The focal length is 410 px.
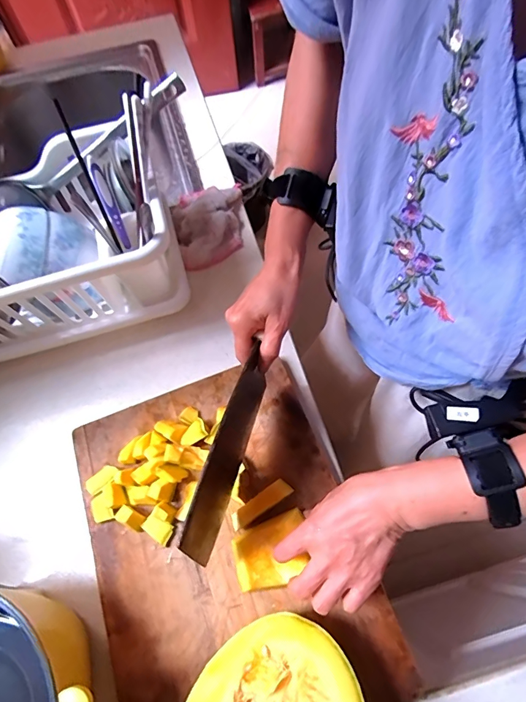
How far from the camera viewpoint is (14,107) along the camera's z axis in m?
0.896

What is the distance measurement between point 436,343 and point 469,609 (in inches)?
26.54

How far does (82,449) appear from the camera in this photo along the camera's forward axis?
0.491 meters

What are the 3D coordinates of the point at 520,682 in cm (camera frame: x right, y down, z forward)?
(24.6, 31.7, 38.9)

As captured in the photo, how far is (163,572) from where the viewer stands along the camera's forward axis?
0.429 metres

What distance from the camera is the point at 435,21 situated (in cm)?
19.7

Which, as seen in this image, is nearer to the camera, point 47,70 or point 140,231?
point 140,231

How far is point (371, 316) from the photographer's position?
0.397m

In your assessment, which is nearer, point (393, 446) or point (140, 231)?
point (140, 231)

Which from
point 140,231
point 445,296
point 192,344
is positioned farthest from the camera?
point 192,344

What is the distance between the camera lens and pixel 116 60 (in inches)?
36.22

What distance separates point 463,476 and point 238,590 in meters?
0.257

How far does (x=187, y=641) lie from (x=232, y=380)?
27.7 centimetres

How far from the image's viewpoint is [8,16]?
1476 mm

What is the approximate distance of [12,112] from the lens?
2.934ft

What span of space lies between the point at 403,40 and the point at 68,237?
45.1 centimetres

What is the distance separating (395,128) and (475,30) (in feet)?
0.198

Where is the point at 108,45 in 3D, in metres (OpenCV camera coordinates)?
(-0.351, -0.695, 0.927)

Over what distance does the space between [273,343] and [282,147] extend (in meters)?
0.188

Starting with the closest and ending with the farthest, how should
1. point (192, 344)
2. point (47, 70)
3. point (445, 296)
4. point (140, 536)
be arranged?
1. point (445, 296)
2. point (140, 536)
3. point (192, 344)
4. point (47, 70)

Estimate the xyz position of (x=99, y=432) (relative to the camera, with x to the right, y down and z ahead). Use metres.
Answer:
(-0.200, 0.099, 0.497)

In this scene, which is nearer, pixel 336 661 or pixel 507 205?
pixel 507 205

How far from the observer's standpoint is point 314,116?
0.381 metres
